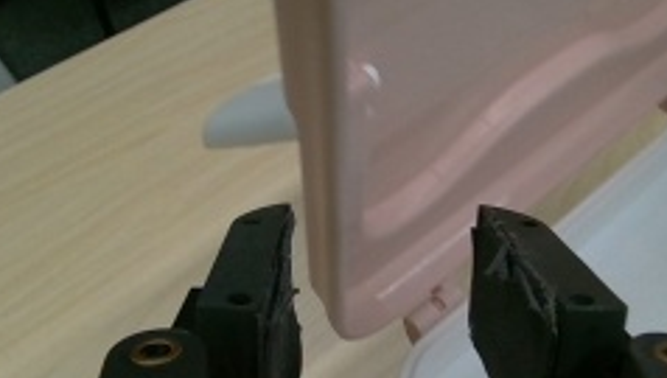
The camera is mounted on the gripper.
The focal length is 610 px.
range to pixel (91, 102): 44.4 cm
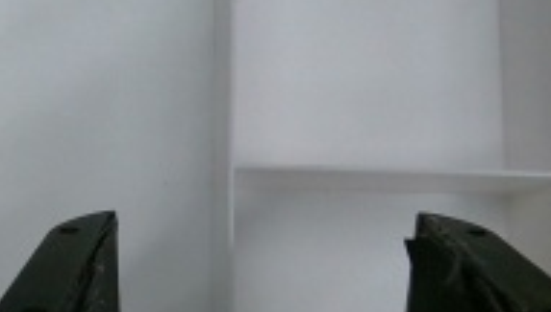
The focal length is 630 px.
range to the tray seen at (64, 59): 15.3 cm
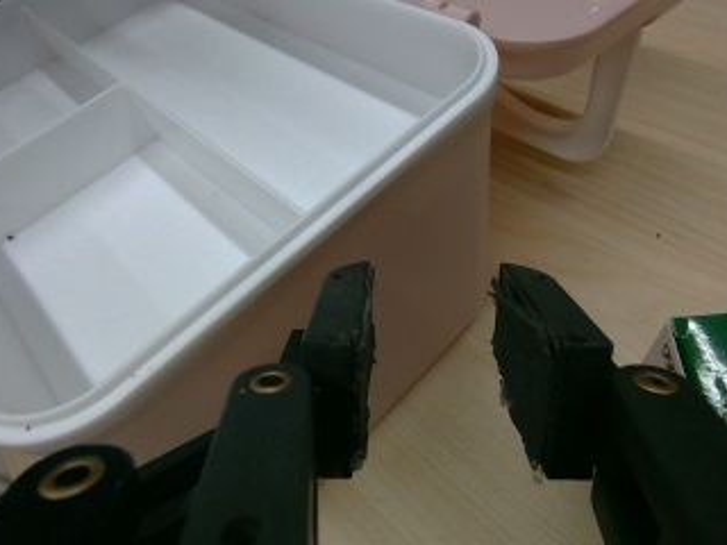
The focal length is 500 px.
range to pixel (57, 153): 17.0 cm
